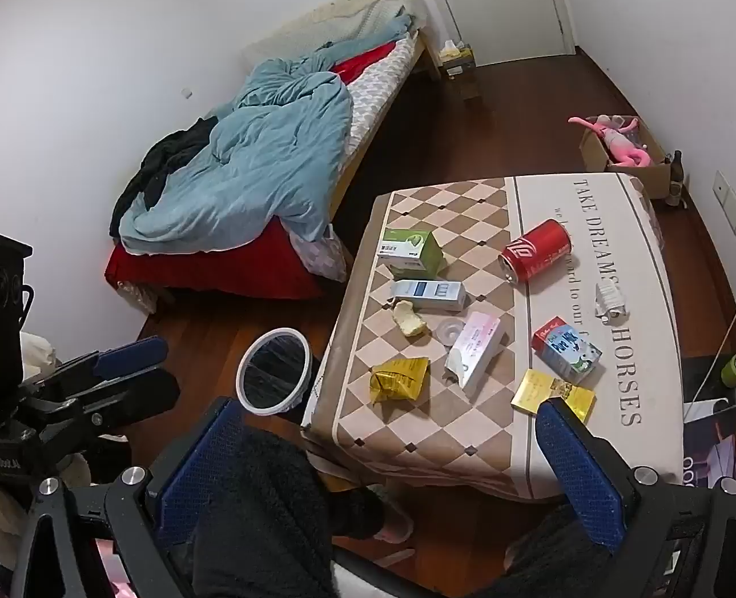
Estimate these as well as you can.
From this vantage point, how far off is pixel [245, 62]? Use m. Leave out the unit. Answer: 2.377
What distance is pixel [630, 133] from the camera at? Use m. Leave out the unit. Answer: 0.918
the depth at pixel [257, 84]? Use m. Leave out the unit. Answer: 1.513
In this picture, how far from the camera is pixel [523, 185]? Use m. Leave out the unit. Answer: 0.629
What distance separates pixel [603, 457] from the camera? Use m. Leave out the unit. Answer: 0.067
